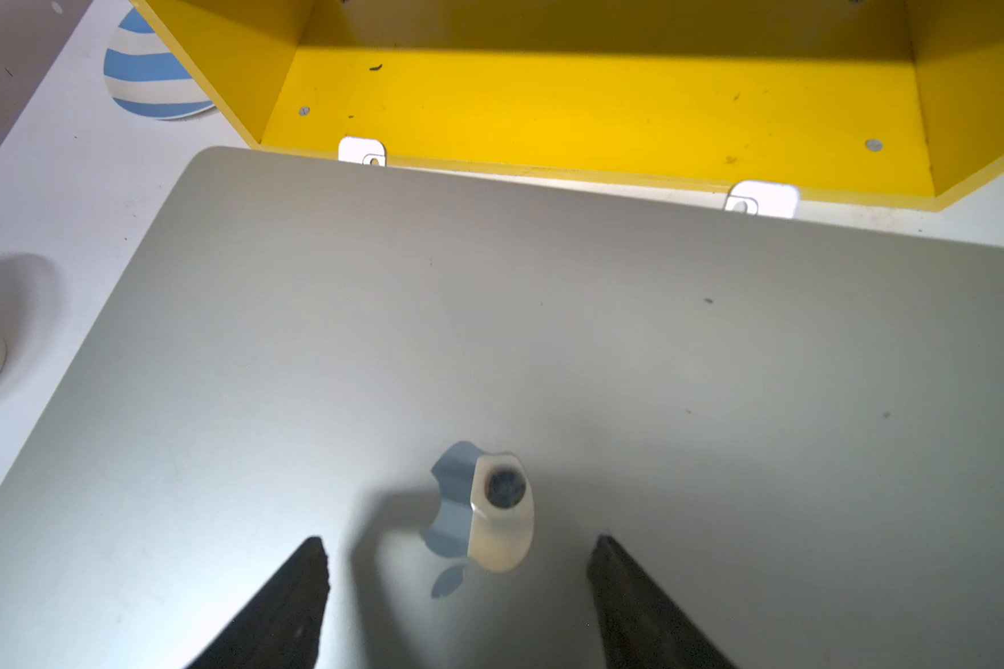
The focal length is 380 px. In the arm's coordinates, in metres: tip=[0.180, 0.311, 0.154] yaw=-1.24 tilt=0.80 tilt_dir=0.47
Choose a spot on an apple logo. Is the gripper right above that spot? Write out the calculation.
Apple logo: at (451, 509)
Spot straight below the gripper: (465, 550)
Offset right in the image ~ -0.004 m
Offset up in the image ~ 0.009 m
Image right, in the arm's axes = (cos(yaw), sin(yaw)) = (cos(-1.24), sin(-1.24)) = (0.325, -0.946)
Image up, in the arm's axes = (-sin(yaw), cos(yaw)) = (0.946, 0.325)
Move = offset right * image right + offset up * image up = -0.004 * (0.325, -0.946) + 0.009 * (0.946, 0.325) = (0.007, 0.007) m
New position = tip + move = (0.180, 0.311) + (0.007, 0.007) = (0.187, 0.318) m
Distance to move = sqrt(0.007**2 + 0.007**2) = 0.010 m
Lined up (within 0.02 m)? 0.010 < 0.02, so yes
